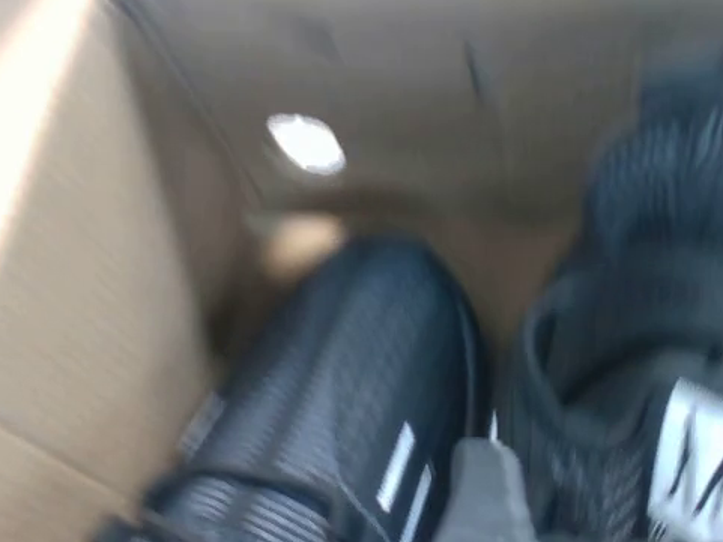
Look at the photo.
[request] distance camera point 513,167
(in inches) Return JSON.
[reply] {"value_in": 11.6}
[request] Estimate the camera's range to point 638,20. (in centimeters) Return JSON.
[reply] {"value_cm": 22.8}
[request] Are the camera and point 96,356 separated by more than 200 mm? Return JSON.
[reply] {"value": true}
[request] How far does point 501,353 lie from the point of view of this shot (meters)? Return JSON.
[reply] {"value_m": 0.316}
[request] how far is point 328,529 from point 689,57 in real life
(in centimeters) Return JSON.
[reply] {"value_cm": 14.6}
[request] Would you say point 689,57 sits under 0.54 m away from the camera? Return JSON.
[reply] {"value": true}
